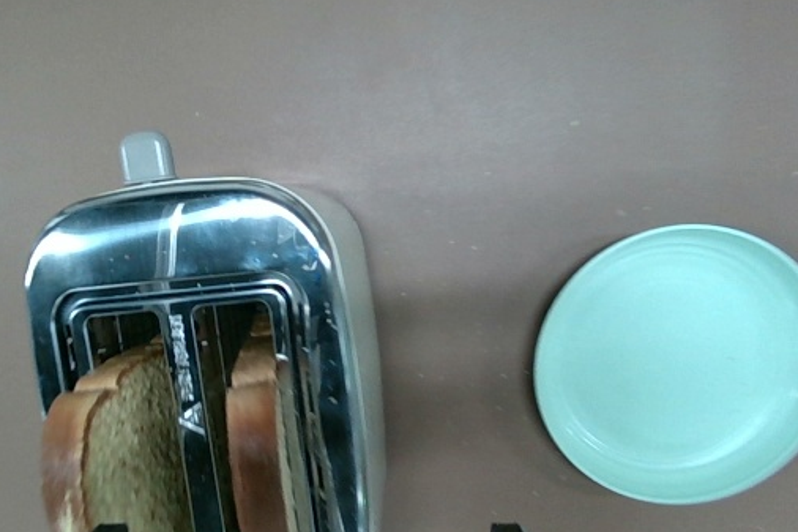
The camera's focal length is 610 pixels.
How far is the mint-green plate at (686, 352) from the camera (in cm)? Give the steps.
True size: about 19.9 cm
Edge pixels: (686, 226), (686, 502)
Size in the image = 502 - 226 = 276 px
Depth = focal length * true size / size in the image = 610 * 19.9 / 276 = 44.0 cm
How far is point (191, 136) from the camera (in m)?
0.449
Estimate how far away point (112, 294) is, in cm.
27.8
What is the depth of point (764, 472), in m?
0.429
